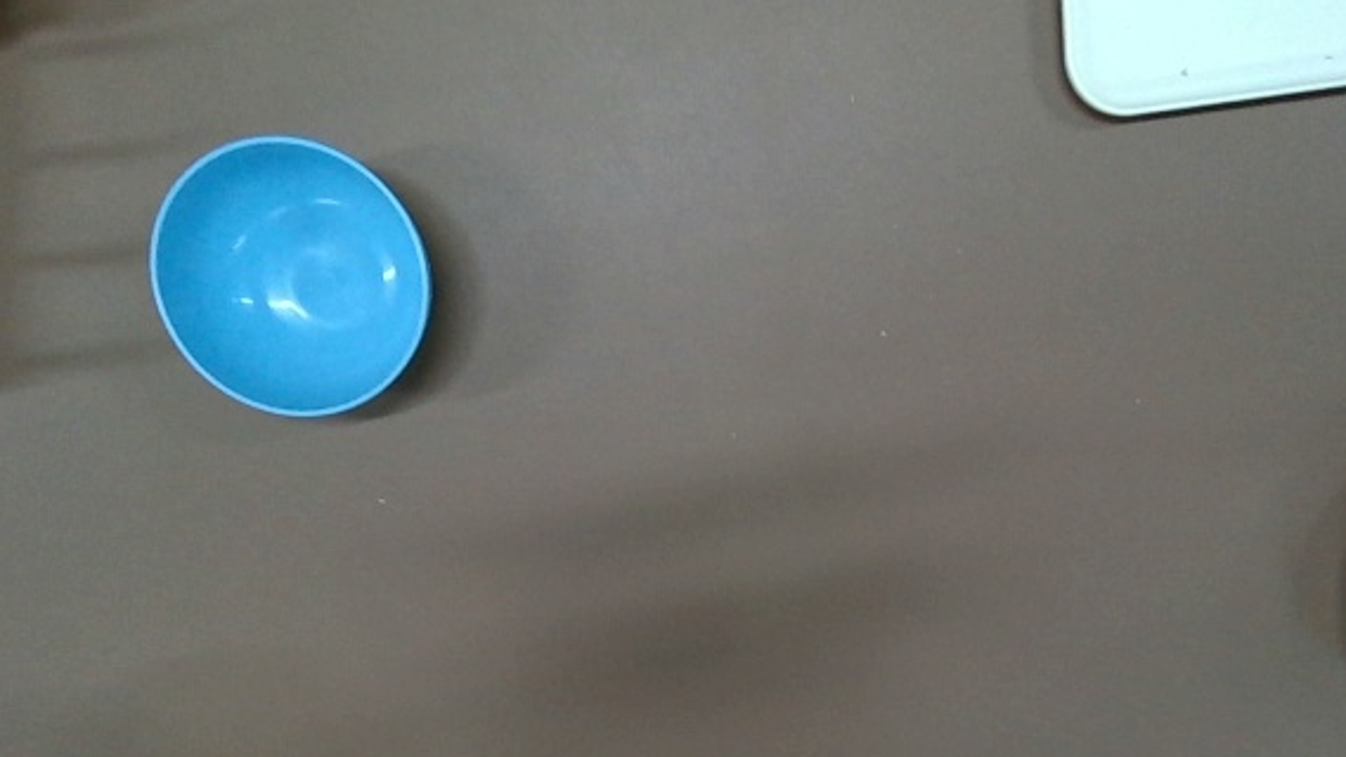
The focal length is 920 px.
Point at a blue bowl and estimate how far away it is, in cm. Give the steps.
Pixel: (289, 277)
Edge pixels: (196, 369), (384, 182)
Size in pixels = sqrt((384 - 196)**2 + (369 - 182)**2) = 265 px
Physical size ~ 13.7 cm
Depth = focal length * physical size / size in pixels = 920 * 13.7 / 265 = 47.6 cm
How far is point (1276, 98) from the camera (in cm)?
49.9
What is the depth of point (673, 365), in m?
0.522
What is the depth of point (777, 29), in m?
0.483
